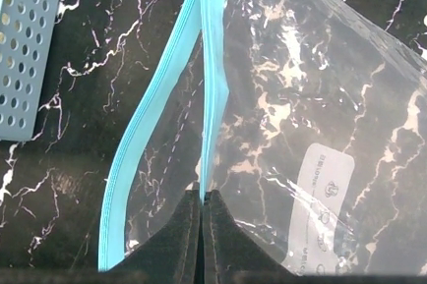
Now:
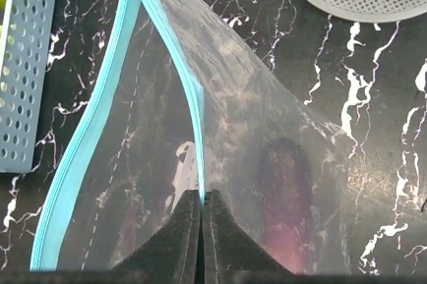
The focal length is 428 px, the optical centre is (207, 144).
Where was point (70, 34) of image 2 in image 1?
out of view
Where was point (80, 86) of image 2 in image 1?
[93, 44]
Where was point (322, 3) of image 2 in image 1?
out of view
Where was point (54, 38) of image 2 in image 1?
out of view
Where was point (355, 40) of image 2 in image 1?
out of view
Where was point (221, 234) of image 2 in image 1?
on the gripper
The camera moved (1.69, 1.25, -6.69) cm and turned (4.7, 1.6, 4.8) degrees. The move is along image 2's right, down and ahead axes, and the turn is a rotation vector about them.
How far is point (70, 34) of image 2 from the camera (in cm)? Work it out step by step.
In image 1: out of view, so can't triangulate
Estimated depth ≈ 46.2 cm
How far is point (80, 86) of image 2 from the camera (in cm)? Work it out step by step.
In image 1: (93, 44)
Lens distortion: small
Without the rotation = (93, 44) rotated by (-4.7, -1.6, -4.8) degrees = (75, 90)
Parallax in x = 75 - 80 = -5 px, too small to triangulate
Estimated depth ≈ 44.9 cm
